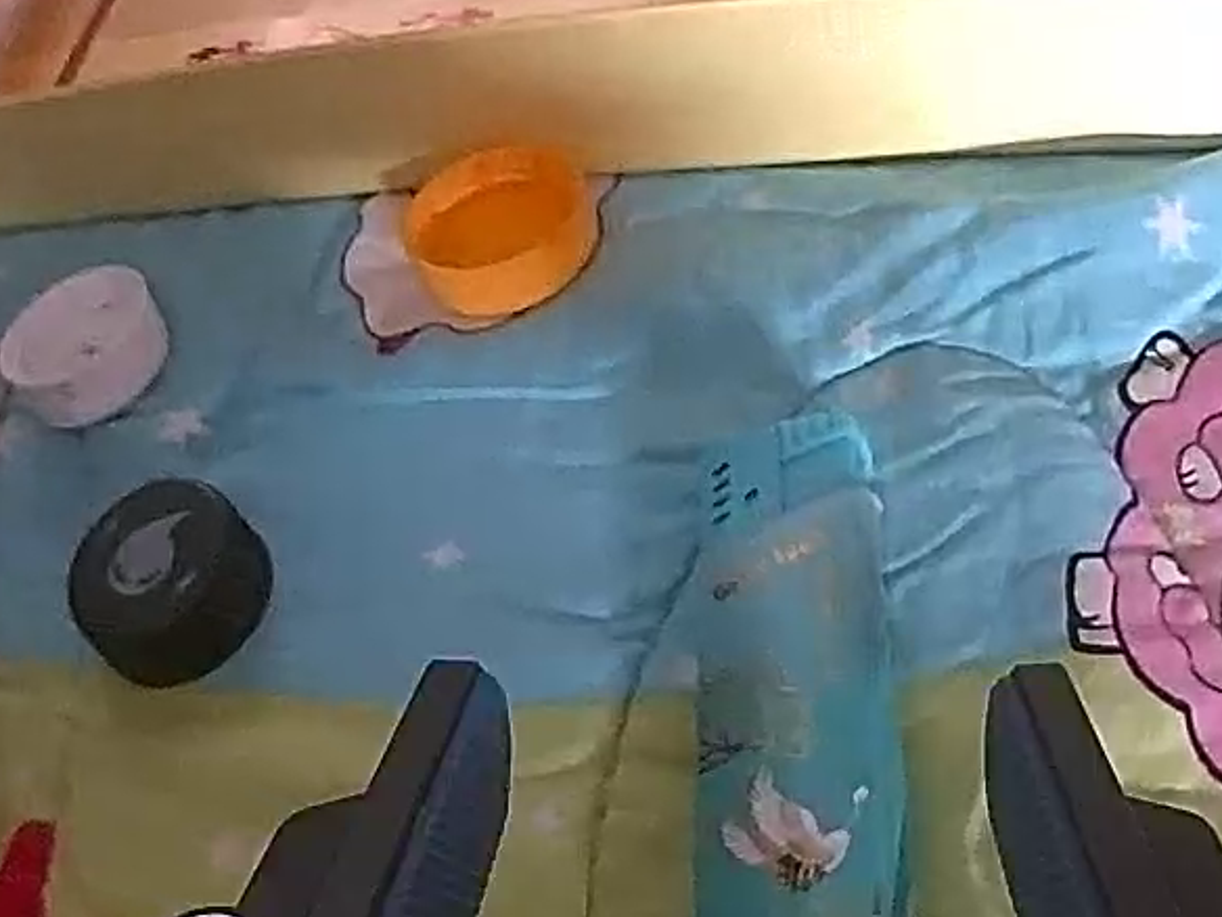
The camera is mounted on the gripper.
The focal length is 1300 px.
**If I poke the left side of the orange cap at pixel (494, 235), as seen in the image, does it move closer to the white cap at pixel (88, 348)?**
no

**In a copy of this image mirrored left-to-right, is the white cap at pixel (88, 348) to the right or left of the orange cap at pixel (494, 235)?**
right

**If you convert top-origin pixel y to y-up coordinates using y' = height - y, which has the smaller y', the black cap at pixel (170, 574) or the white cap at pixel (88, 348)?**
the black cap

